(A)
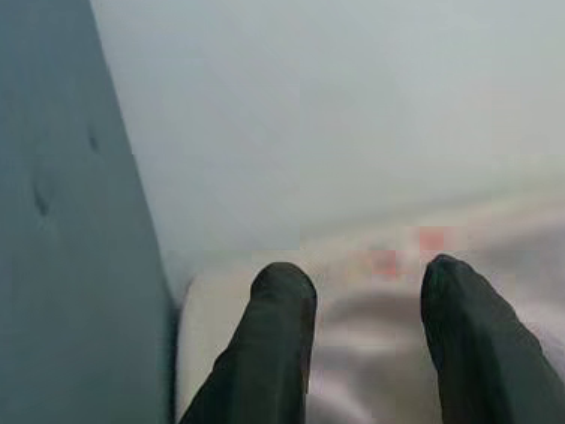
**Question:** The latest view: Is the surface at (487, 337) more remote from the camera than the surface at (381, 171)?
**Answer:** No

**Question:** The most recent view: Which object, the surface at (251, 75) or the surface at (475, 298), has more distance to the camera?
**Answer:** surface at (251, 75)

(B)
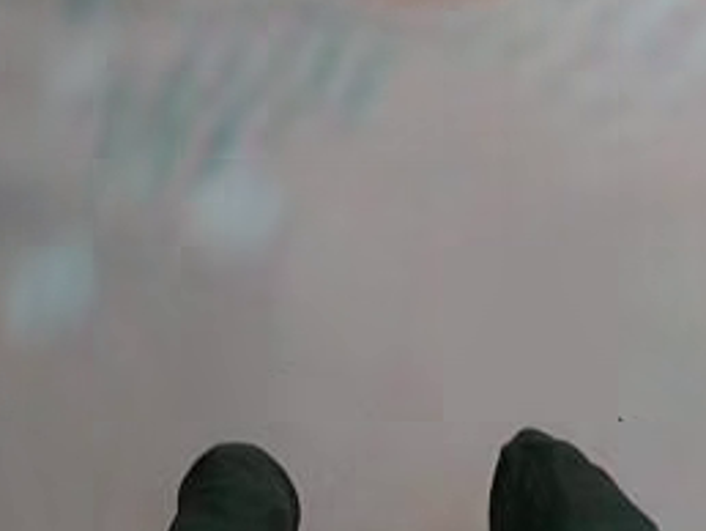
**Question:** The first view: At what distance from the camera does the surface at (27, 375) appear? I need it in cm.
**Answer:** 34.1

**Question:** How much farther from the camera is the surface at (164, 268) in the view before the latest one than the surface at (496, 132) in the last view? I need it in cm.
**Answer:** 61.6

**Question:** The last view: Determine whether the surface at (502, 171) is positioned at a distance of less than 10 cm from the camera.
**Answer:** No

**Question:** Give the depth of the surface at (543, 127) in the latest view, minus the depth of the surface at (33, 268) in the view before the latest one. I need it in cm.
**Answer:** -16.3

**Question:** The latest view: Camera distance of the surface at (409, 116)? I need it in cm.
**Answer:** 24.5

